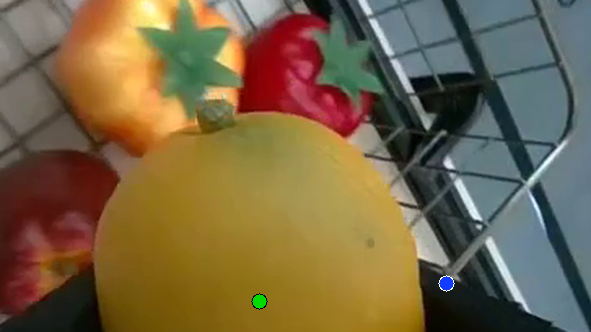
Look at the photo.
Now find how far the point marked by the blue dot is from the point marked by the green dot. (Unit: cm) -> 3.9
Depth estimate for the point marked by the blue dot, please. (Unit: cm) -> 9.7
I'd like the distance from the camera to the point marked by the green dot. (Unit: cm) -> 7.4
